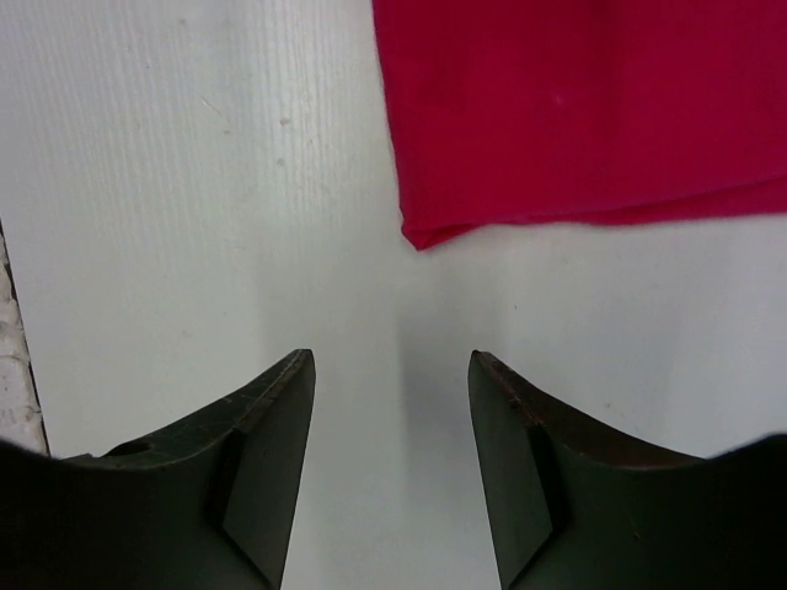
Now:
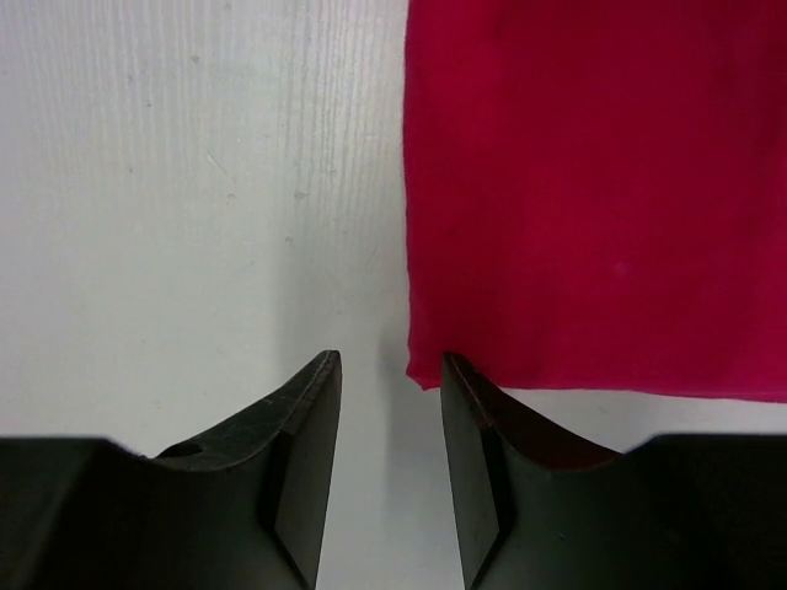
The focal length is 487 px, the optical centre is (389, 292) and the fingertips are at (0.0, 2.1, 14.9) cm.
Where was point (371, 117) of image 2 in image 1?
[334, 45]
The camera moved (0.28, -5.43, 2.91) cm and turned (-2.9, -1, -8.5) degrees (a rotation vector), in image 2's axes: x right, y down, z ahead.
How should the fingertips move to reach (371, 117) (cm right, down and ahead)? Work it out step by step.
Same point in image 1: (334, 45)
Lens distortion: small
With the camera's turn undone = (334, 45) rotated by (2.9, 1, 8.5) degrees = (381, 9)
Disparity in y = 9 − 117 = -108 px
Pixels from centre = 9 − 292 = -283 px
Depth = (focal length × move down − pixels from centre × move ahead) / disparity = (487 × (-5.43) − (-283) × 2.91) / (-108) = (-2644.41 − (-823.53)) / (-108) = -1820.88 / (-108) = 16.9 cm
Right of the camera = (x − centre x) × depth / focal length = (371 − 389) × 16.9 / 487 = -0.6 cm
Down from the camera = (y − centre y) × depth / focal length = (117 − 292) × 16.9 / 487 = -6.1 cm
From the fingertips = (right, down, depth) − fingertips = (-0.6, -6.1, 16.9) − (0.0, 2.1, 14.9) = (-0.6, -8.2, 2.0) cm
Between the fingers? no
